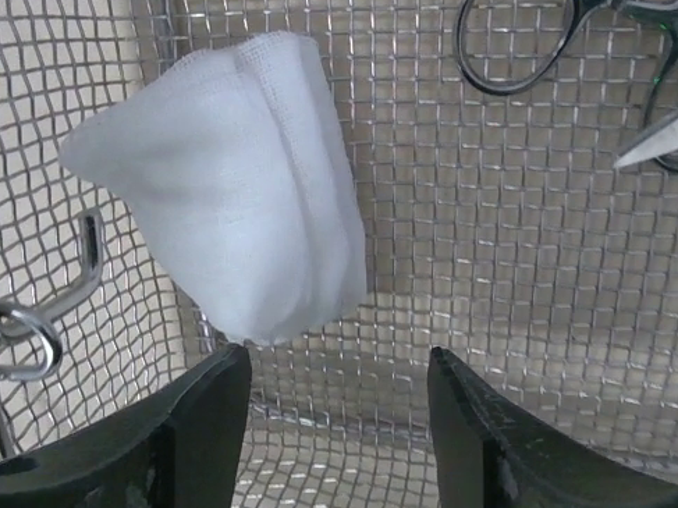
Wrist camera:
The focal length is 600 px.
Query: Which object has the greater depth, point (643,458) or point (54,480)? Answer in a sentence.
Result: I think point (643,458).
Query: distance from camera to point (53,252) (cm)? Roughly is fine. Tell me briefly.
Result: Estimated at 14 centimeters.
Query: What's the distance to point (114,185) from the camera position (cm)? Roughly is fine. Tell me briefly.
Result: Estimated at 15 centimeters.
Query: Along the viewing direction, how far away is point (315,32) (cm)? Roughly is fine. Answer in a sentence.
Result: I'd say 14 centimeters.
Query: Please report the distance between the lens and point (85,160). Use cm. Roughly is fine. Tell me briefly.
Result: About 14 centimeters from the camera.
Query: Camera-to-point (254,80) range (cm)? Roughly is fine. Tell me briefly.
Result: Looks like 14 centimeters.
Query: Please determine how far apart point (53,252) and point (254,80) are. Use cm. Roughly is fine. Tell me briefly.
Result: 6 centimeters
